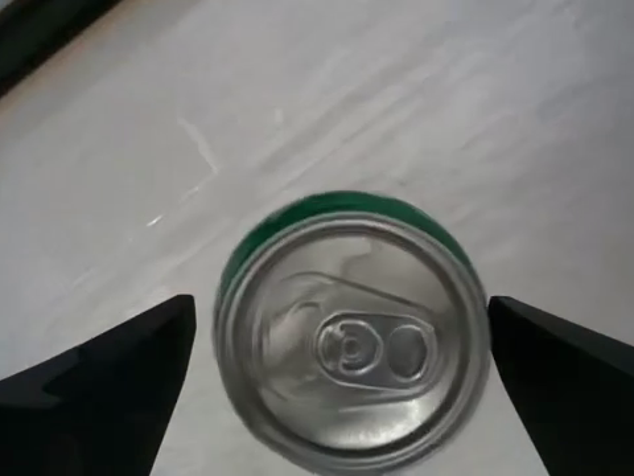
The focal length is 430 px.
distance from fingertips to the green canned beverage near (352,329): 19 millimetres.
